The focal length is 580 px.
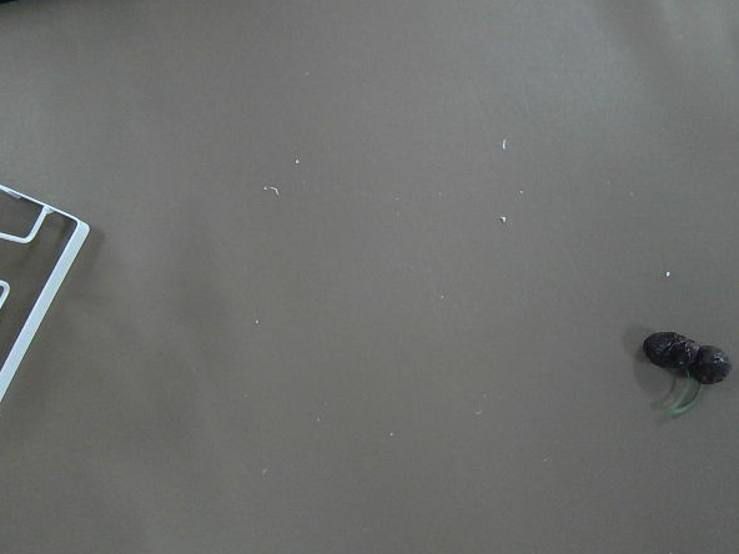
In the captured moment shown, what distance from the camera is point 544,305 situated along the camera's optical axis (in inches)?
15.32

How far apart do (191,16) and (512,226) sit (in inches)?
10.89

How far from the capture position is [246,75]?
415 millimetres

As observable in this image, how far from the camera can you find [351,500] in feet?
1.197

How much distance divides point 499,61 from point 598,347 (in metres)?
0.214

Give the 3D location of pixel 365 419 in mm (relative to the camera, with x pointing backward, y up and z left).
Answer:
(-374, -92, 3)

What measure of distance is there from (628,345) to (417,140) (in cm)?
19.9

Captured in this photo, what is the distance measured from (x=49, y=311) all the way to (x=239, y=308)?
124 millimetres

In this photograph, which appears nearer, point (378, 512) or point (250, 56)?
point (378, 512)

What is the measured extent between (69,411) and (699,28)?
51.8 centimetres

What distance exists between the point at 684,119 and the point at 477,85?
15.1 centimetres

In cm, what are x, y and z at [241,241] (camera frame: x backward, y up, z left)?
(-39.3, 2.4, 8.6)

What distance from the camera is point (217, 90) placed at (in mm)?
412

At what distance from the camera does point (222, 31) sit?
1.380 feet

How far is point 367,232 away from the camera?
1.299ft

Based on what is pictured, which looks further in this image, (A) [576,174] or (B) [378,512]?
(A) [576,174]

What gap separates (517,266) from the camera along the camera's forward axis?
1.291 ft

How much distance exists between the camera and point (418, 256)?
15.49 inches

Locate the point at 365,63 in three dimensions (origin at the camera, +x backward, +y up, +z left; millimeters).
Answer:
(-418, 154, 3)

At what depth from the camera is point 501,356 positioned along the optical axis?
0.383 meters

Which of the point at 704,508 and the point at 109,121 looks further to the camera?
the point at 109,121
